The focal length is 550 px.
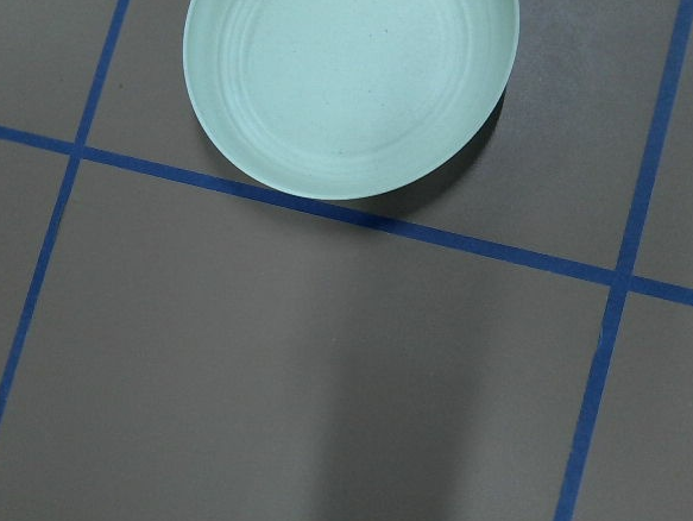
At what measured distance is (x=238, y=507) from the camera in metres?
0.380

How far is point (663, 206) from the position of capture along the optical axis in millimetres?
341

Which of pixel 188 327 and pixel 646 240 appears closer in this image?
pixel 646 240

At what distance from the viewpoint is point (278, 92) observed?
393 millimetres

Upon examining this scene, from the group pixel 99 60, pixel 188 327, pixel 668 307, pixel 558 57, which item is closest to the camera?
pixel 668 307

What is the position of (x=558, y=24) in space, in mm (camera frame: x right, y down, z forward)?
(141, -158, 364)

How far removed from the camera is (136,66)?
0.428m

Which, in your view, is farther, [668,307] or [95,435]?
[95,435]

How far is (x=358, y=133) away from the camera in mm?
380

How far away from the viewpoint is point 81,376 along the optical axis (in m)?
0.414

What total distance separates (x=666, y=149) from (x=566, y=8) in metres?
0.114

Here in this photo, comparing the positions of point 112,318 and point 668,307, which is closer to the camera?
point 668,307

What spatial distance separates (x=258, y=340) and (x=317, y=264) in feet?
0.224

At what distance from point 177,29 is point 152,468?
32.9cm

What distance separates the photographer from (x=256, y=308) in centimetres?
39.0

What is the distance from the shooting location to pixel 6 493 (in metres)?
0.418

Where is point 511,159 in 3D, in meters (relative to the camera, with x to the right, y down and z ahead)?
(0.109, -0.067, 0.362)

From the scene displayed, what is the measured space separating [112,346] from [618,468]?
355mm

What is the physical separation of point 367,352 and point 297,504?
11.4cm

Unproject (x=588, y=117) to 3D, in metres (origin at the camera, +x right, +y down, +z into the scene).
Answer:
(0.157, -0.093, 0.355)

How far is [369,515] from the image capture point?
0.361 m

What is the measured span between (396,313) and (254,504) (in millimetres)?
164

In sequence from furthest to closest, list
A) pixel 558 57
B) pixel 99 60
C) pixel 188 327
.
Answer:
pixel 99 60
pixel 188 327
pixel 558 57
